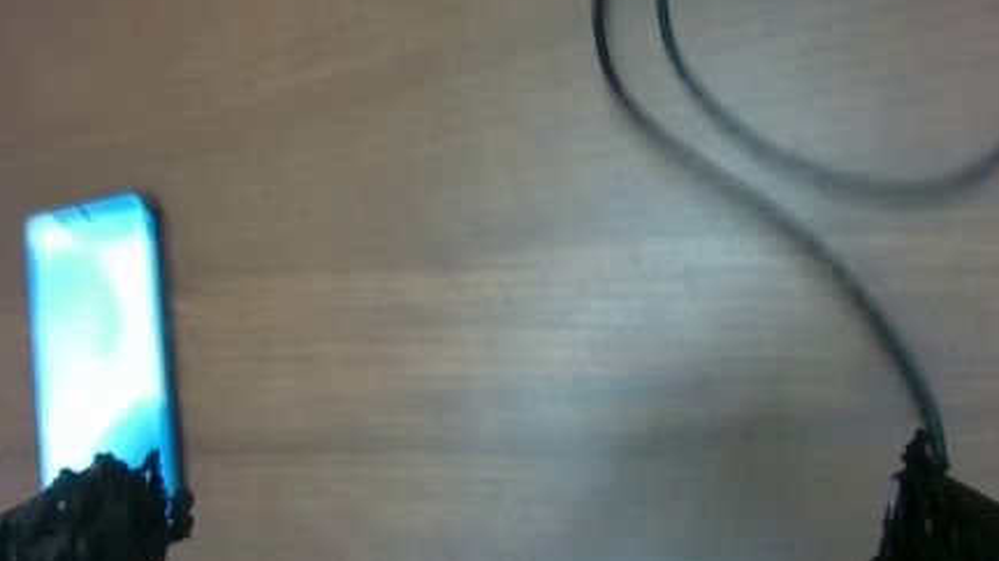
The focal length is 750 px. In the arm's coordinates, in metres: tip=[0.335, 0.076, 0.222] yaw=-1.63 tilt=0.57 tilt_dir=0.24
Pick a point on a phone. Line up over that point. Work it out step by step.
Phone: pixel (100, 328)
Where the gripper would land: (635, 370)
Offset right in the picture ≈ -0.264 m
Offset up in the picture ≈ 0.015 m
Picture right, in the arm's axes = (cos(yaw), sin(yaw)) = (cos(-1.63), sin(-1.63)) = (-0.059, -0.998)
Picture up, in the arm's axes = (-sin(yaw), cos(yaw)) = (0.998, -0.059)
Move = offset right · picture right + offset up · picture up = -0.264 · (-0.059, -0.998) + 0.015 · (0.998, -0.059) = (0.031, 0.263) m
Goal = tip + move = (0.335, 0.076) + (0.031, 0.263) = (0.366, 0.339) m
Distance to move = √(0.031² + 0.263²) = 0.265 m
Lined up before moving (within 0.02 m)? 0.265 ≥ 0.02, so no
